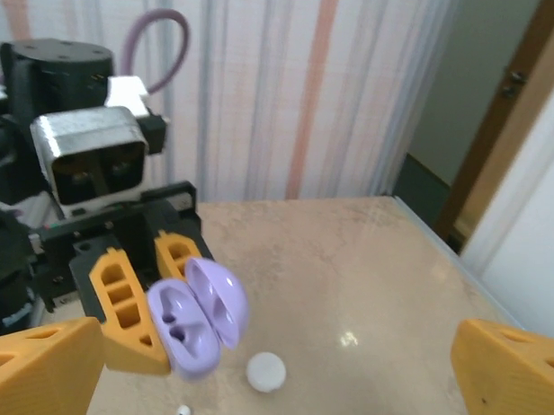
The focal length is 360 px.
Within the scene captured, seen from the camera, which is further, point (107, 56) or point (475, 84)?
point (475, 84)

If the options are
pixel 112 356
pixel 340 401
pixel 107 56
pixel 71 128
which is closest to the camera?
pixel 71 128

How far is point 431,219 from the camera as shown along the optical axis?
2.456 metres

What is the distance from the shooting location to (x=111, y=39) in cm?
61.0

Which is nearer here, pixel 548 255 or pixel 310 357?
pixel 310 357

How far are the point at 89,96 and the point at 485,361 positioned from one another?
0.822 ft

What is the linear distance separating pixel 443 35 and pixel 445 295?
21.21 inches

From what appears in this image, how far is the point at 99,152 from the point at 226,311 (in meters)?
0.090

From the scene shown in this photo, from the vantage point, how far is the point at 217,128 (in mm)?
751

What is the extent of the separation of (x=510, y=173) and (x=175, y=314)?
739 mm

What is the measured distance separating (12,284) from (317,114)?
2.085 ft

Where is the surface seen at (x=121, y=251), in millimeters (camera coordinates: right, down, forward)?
(-81, 23, 183)

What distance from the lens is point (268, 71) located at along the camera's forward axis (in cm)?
71.5

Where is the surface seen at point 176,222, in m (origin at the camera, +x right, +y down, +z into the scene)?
(-0.058, 0.009, 0.205)

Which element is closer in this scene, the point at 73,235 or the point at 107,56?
the point at 73,235

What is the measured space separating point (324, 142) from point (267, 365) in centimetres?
54.7

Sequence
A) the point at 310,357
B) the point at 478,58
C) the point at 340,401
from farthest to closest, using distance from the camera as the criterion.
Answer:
the point at 478,58, the point at 310,357, the point at 340,401

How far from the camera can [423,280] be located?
2.138 feet

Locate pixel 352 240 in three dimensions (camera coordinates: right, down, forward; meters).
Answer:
(0.153, 0.067, 0.726)

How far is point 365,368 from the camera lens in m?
0.481

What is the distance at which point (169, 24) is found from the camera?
0.621 meters

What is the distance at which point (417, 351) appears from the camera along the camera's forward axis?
1.694ft

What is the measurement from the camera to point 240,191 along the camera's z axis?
853mm
